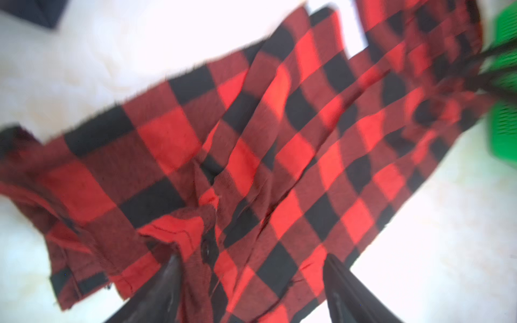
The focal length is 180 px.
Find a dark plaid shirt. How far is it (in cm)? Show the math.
Location: (255, 167)
Endpoints: (221, 58), (321, 301)
Span in the image = sqrt((321 - 221)^2 + (301 - 58)^2) = 263 px
True span ≈ 25.9 cm
Distance from the camera = focal length * true span / span in the image = 180 * 25.9 / 263 = 17.7 cm
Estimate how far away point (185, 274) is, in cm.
10.1
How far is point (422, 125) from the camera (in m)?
0.260
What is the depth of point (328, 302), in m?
0.087
